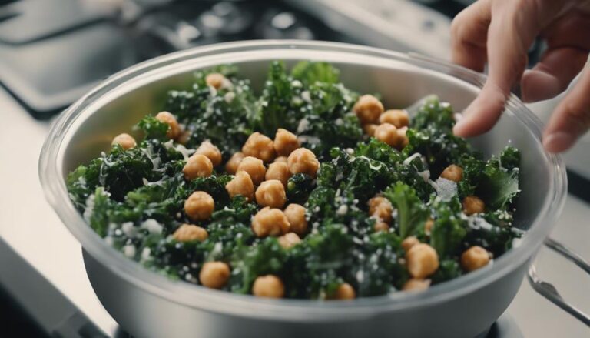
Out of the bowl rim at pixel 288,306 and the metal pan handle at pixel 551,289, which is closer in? bowl rim
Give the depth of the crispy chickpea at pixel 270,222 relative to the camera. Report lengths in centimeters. 42.6
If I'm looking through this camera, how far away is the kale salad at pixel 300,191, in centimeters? 45.9
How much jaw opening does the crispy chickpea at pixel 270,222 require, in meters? 0.015
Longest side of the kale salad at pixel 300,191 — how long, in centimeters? 18.9
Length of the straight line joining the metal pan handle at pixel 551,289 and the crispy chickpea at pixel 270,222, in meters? 0.138
